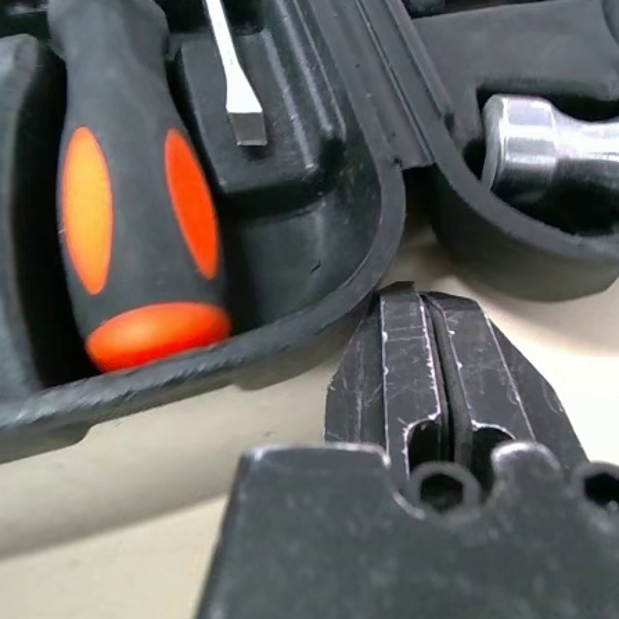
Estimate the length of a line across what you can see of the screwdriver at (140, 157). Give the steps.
Real size: about 2.2 cm
Edge pixels: (60, 172), (191, 148)
Apparent size = sqrt((191 - 60)^2 + (172 - 148)^2) = 133 px
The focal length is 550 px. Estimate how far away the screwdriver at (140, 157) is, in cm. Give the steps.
Distance from the camera = focal length * real size / apparent size = 550 * 2.2 / 133 = 9.1 cm
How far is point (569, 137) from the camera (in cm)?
11.4
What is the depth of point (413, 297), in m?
0.09
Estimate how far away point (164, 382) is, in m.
0.07
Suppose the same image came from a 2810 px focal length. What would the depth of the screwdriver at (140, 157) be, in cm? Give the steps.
Distance from the camera = focal length * real size / apparent size = 2810 * 2.2 / 133 = 46.5 cm
